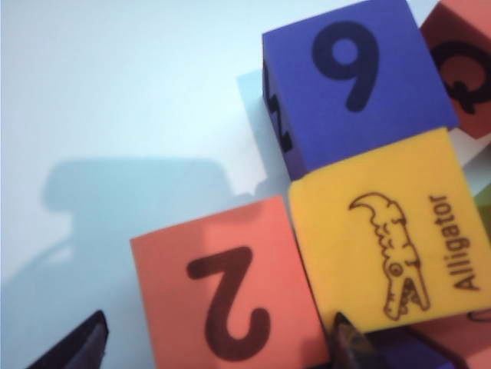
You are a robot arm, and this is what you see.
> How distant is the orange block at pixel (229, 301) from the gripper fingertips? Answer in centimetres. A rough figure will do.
The fingertips are 1 cm from the orange block at pixel (229, 301).
